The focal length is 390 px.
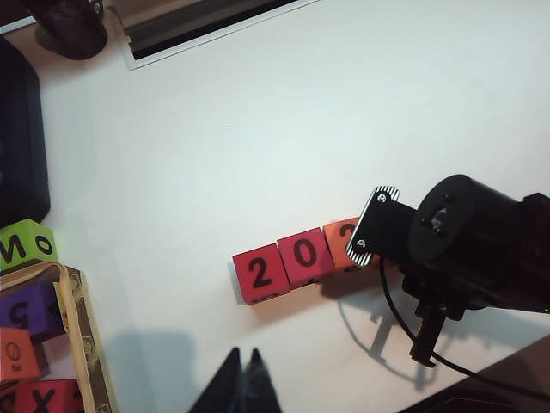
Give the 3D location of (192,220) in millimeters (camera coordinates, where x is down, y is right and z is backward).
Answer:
(17, -115, -496)

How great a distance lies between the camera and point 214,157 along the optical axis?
52.7cm

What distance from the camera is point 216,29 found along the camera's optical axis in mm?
604

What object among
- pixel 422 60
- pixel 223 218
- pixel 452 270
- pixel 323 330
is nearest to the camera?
pixel 452 270

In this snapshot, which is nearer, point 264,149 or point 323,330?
point 323,330

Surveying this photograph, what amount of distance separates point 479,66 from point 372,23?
0.168m

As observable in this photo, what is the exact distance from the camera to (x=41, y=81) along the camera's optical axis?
58.6cm

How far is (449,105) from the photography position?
537mm

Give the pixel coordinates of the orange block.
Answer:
(343, 237)

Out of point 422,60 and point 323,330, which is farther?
point 422,60

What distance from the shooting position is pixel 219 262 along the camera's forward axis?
1.560ft

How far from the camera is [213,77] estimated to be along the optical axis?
0.572m

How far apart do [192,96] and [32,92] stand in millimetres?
218

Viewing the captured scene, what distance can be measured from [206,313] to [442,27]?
1.723ft

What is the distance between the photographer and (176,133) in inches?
21.36

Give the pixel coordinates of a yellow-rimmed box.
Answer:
(82, 344)

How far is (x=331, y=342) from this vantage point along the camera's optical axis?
1.436 feet

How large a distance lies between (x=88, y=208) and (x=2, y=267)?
0.115 m

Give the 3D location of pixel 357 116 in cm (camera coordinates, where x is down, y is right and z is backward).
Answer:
(-12.5, 10.4, -53.8)
